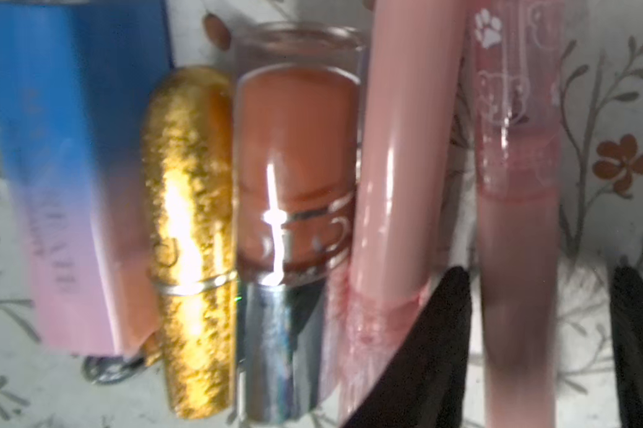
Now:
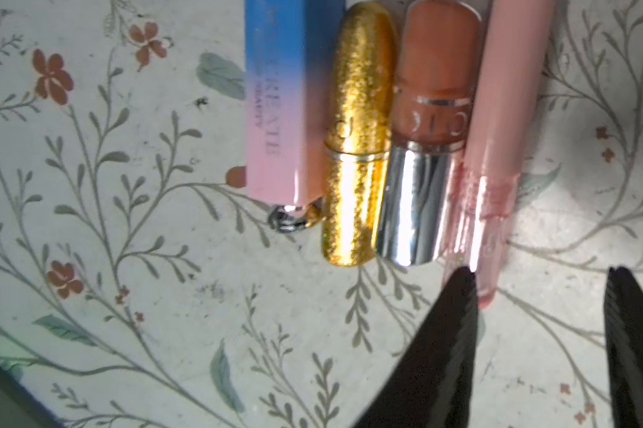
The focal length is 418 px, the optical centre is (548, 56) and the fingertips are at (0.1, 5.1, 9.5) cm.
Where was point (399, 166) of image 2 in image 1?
[250, 304]
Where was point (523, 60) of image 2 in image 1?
[418, 142]
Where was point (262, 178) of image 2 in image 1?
[60, 323]
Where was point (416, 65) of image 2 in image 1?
[259, 167]
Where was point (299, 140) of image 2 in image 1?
[105, 270]
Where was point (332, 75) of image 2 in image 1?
[140, 180]
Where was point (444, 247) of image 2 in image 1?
[334, 388]
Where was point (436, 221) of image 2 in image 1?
[317, 362]
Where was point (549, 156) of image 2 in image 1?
[470, 245]
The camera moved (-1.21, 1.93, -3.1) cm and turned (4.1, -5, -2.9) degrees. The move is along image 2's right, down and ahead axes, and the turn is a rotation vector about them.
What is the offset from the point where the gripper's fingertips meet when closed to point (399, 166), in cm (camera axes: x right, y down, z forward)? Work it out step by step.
In image 1: (250, 304)
Lens distortion: small
Without the rotation = (250, 304) rotated by (-4.1, 5, 2.9) degrees = (278, 316)
Parallax in y = 316 − 166 = 150 px
Pixels from centre = 316 − 56 = 260 px
Depth = (focal length × move down − pixels from centre × move ahead) ÷ parallax = (418 × 1.93 − 260 × (-3.1)) ÷ 150 = (806.74 − (-806)) ÷ 150 = 1612.74 ÷ 150 = 10.8 cm
Right of the camera ≈ -3.8 cm
Down from the camera ≈ 2.6 cm
Offset = (right, down, depth) − fingertips = (-3.8, 2.6, 10.8) − (0.1, 5.1, 9.5) = (-3.9, -2.5, 1.3) cm
Between the fingers? no
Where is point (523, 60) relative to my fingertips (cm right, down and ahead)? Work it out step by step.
In image 1: (418, 142)
Lens distortion: small
Without the rotation = (418, 142) rotated by (-4.1, 5, 2.9) degrees = (450, 165)
Parallax in y = 165 − 60 = 105 px
Pixels from centre = 165 − 56 = 109 px
Depth = (focal length × move down − pixels from centre × move ahead) ÷ parallax = (418 × 1.93 − 109 × (-3.1)) ÷ 105 = (806.74 − (-337.9)) ÷ 105 = 1144.64 ÷ 105 = 10.9 cm
Right of the camera = (x − centre x) × depth ÷ focal length = (523 − 548) × 10.9 ÷ 418 = -0.7 cm
Down from the camera = (y − centre y) × depth ÷ focal length = (60 − 56) × 10.9 ÷ 418 = 0.1 cm
Offset = (right, down, depth) − fingertips = (-0.7, 0.1, 10.9) − (0.1, 5.1, 9.5) = (-0.8, -5.0, 1.4) cm
Between the fingers? no
